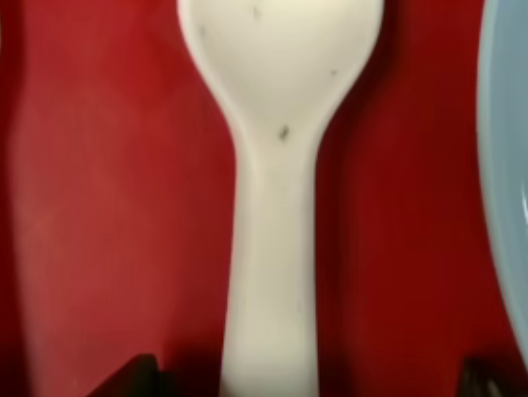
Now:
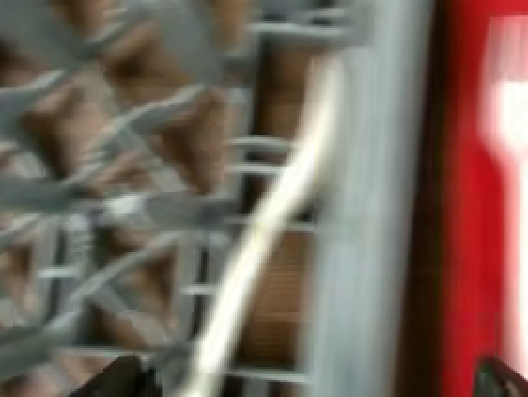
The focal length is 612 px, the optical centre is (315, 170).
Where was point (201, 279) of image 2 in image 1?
out of view
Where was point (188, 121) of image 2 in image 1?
out of view
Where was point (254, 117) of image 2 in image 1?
out of view
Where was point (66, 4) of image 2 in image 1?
out of view
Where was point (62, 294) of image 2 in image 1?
out of view
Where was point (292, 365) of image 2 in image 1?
out of view
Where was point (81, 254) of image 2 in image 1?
out of view
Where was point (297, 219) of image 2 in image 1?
out of view
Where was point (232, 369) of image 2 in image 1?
out of view
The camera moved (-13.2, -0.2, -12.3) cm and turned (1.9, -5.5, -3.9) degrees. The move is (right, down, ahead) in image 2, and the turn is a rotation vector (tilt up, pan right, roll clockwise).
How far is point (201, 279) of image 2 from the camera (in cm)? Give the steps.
In image 1: out of view, so can't triangulate
Depth ≈ 21.7 cm
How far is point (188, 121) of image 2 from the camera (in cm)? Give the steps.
In image 1: out of view, so can't triangulate
Depth ≈ 22.6 cm
